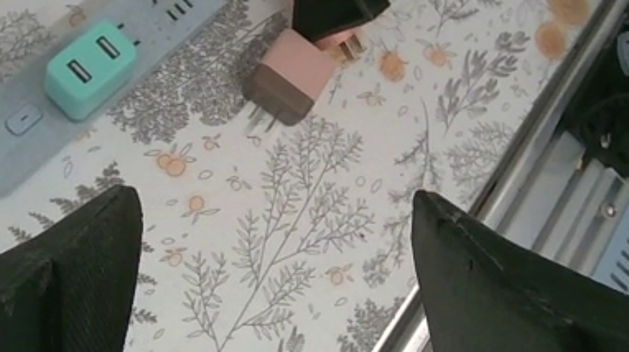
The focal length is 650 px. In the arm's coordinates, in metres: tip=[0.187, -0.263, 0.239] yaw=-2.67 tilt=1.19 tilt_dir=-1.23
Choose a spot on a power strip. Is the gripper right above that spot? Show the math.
Power strip: pixel (17, 127)
Going straight down, the gripper lands at: (151, 269)
Offset right in the picture ≈ -0.076 m
Offset up in the picture ≈ 0.065 m
Picture right, in the arm's axes = (cos(yaw), sin(yaw)) = (cos(-2.67), sin(-2.67)) = (-0.891, -0.454)
Picture up, in the arm's axes = (-sin(yaw), cos(yaw)) = (0.454, -0.891)
Move = offset right * picture right + offset up * picture up = -0.076 * (-0.891, -0.454) + 0.065 * (0.454, -0.891) = (0.097, -0.023) m
Target = tip + move = (0.187, -0.263) + (0.097, -0.023) = (0.284, -0.286) m
Length of the move = sqrt(0.097^2 + (-0.023)^2) = 0.100 m
Lined up (within 0.02 m)? 0.100 >= 0.02, so no
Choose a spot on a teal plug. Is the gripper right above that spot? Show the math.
Teal plug: pixel (94, 68)
Going straight down, the gripper lands at: (151, 269)
Offset right in the picture ≈ -0.041 m
Offset up in the picture ≈ 0.086 m
Picture right, in the arm's axes = (cos(yaw), sin(yaw)) = (cos(-2.67), sin(-2.67)) = (-0.891, -0.454)
Picture up, in the arm's axes = (-sin(yaw), cos(yaw)) = (0.454, -0.891)
Move = offset right * picture right + offset up * picture up = -0.041 * (-0.891, -0.454) + 0.086 * (0.454, -0.891) = (0.076, -0.058) m
Target = tip + move = (0.187, -0.263) + (0.076, -0.058) = (0.263, -0.321) m
Length of the move = sqrt(0.076^2 + (-0.058)^2) = 0.096 m
Lined up (within 0.02 m)? 0.096 >= 0.02, so no
